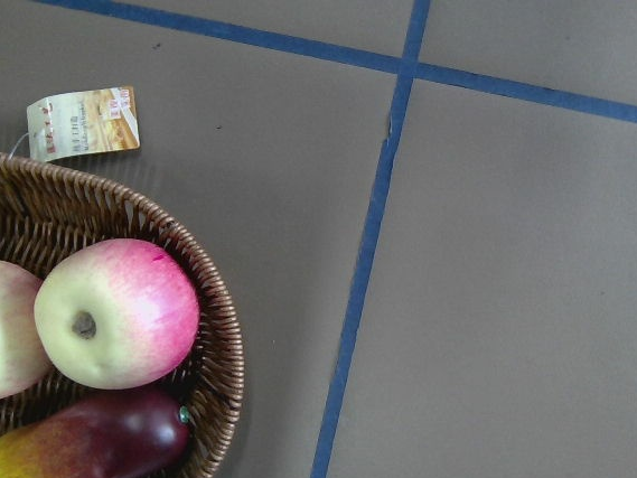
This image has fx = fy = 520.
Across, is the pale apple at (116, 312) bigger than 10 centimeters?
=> no
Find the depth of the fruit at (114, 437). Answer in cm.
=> 28 centimeters
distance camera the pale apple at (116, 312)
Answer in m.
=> 0.26 meters
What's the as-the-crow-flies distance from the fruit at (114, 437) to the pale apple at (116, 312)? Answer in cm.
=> 7 centimeters
